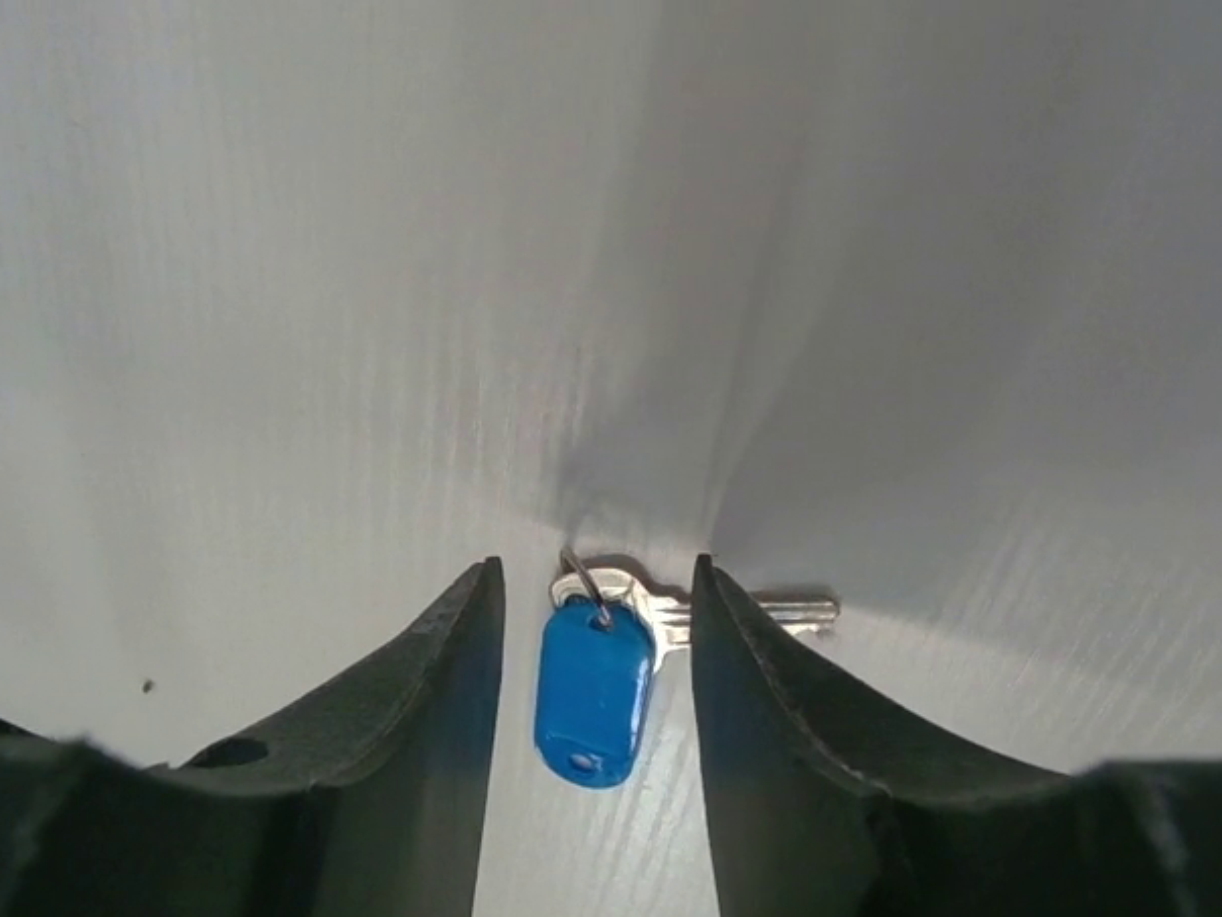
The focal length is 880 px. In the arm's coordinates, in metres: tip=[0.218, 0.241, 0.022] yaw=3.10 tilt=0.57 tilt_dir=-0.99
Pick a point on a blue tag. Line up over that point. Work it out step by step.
Blue tag: at (593, 667)
Going straight down, the gripper lands at: (623, 545)
Offset right in the picture ~ -0.004 m
Offset up in the picture ~ -0.024 m
Picture right, in the arm's axes = (cos(yaw), sin(yaw)) = (cos(3.10), sin(3.10)) = (-0.999, 0.042)
Picture up, in the arm's axes = (-sin(yaw), cos(yaw)) = (-0.042, -0.999)
Move = offset right * picture right + offset up * picture up = -0.004 * (-0.999, 0.042) + (-0.024) * (-0.042, -0.999) = (0.005, 0.024) m
Goal = tip + move = (0.218, 0.241) + (0.005, 0.024) = (0.223, 0.265) m
Length of the move = sqrt(0.005**2 + 0.024**2) = 0.025 m
Lined up to begin with (within 0.02 m)? 0.025 >= 0.02, so no
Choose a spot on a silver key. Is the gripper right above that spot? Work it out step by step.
Silver key: at (808, 612)
Going straight down, the gripper lands at: (623, 545)
Offset right in the picture ~ 0.034 m
Offset up in the picture ~ -0.007 m
Picture right, in the arm's axes = (cos(yaw), sin(yaw)) = (cos(3.10), sin(3.10)) = (-0.999, 0.042)
Picture up, in the arm's axes = (-sin(yaw), cos(yaw)) = (-0.042, -0.999)
Move = offset right * picture right + offset up * picture up = 0.034 * (-0.999, 0.042) + (-0.007) * (-0.042, -0.999) = (-0.034, 0.008) m
Goal = tip + move = (0.218, 0.241) + (-0.034, 0.008) = (0.184, 0.249) m
Length of the move = sqrt((-0.034)**2 + 0.008**2) = 0.035 m
Lined up (within 0.02 m)? 0.035 >= 0.02, so no
